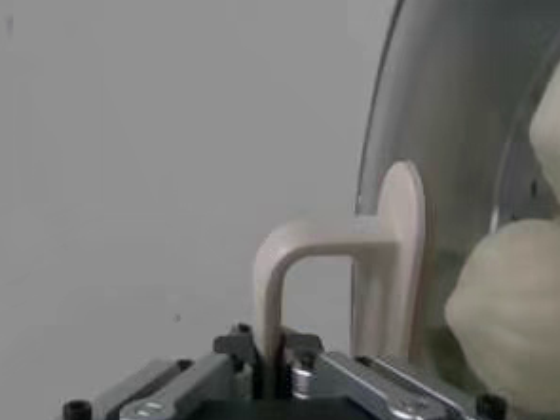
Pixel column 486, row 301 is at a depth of 25.7 cm.
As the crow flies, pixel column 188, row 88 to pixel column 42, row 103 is 11.3 cm.
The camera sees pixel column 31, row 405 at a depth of 50.2 cm.
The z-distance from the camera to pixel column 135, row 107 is 47.6 cm.
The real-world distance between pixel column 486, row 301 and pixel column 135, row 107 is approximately 31.5 cm.
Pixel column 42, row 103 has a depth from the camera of 46.6 cm.
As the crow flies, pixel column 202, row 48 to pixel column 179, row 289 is 19.1 cm.
